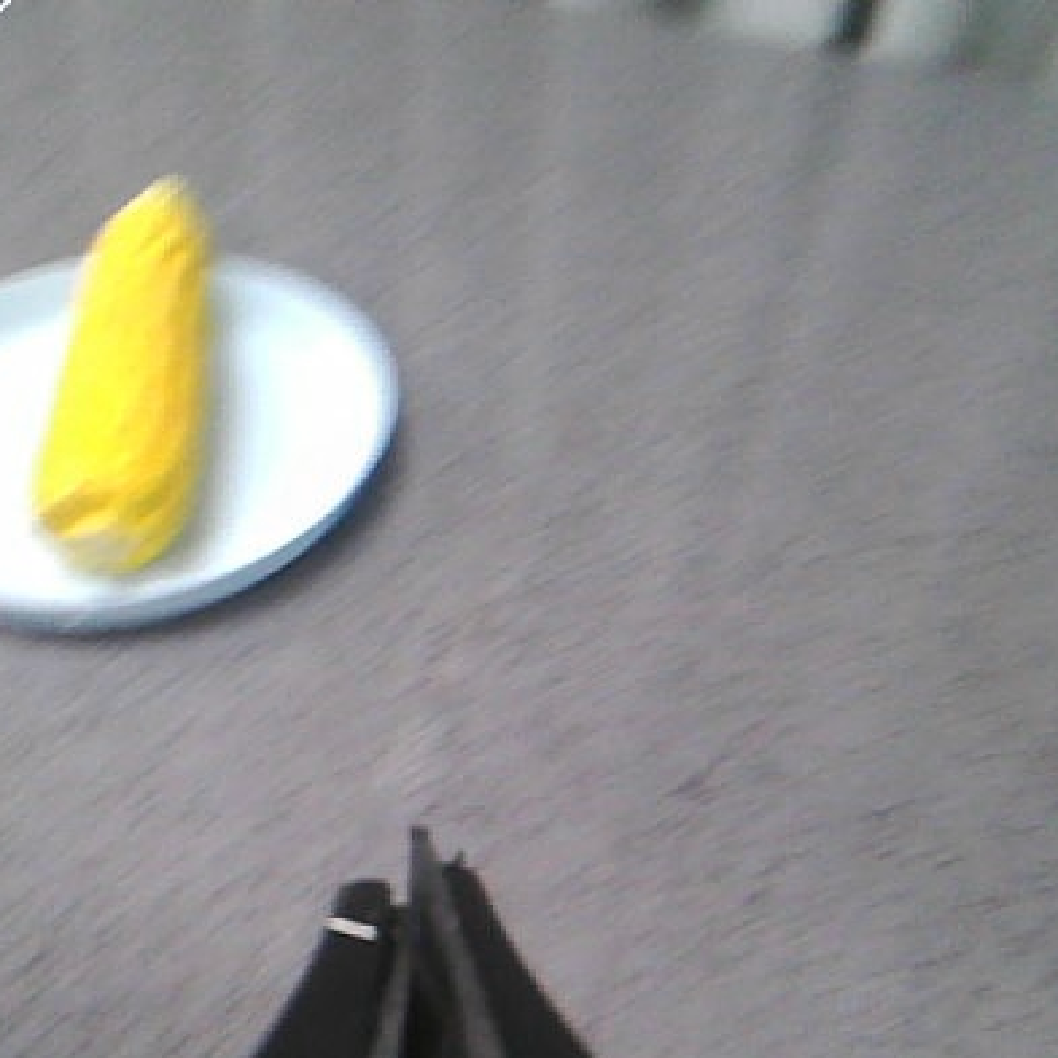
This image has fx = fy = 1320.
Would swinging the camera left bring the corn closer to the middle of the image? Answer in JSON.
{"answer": "yes"}

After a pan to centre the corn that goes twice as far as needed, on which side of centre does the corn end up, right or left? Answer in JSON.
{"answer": "right"}

